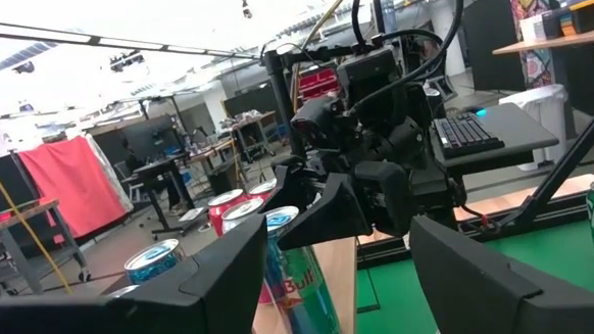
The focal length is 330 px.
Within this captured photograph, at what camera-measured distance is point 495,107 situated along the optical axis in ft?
4.27

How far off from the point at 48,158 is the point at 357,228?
532.4cm

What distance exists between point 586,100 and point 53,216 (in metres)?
5.50

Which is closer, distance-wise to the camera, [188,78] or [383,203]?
[383,203]

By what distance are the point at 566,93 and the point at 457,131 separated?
7.090 feet

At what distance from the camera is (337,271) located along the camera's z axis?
432 millimetres

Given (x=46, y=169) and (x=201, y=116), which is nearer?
(x=46, y=169)

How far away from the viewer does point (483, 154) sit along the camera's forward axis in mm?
880

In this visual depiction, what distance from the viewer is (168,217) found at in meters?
4.45

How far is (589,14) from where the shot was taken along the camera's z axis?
1.98 metres

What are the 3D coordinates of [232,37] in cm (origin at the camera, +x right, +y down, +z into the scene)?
(-97.2, -195.0, 502.6)

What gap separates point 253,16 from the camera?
4949 millimetres

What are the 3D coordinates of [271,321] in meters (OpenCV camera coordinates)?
(-0.028, 0.176, 0.376)

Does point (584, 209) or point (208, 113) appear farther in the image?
point (208, 113)

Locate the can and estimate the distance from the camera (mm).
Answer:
(290,281), 293 mm

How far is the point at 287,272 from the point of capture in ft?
0.95

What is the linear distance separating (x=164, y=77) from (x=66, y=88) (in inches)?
51.21

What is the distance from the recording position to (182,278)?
0.212 ft
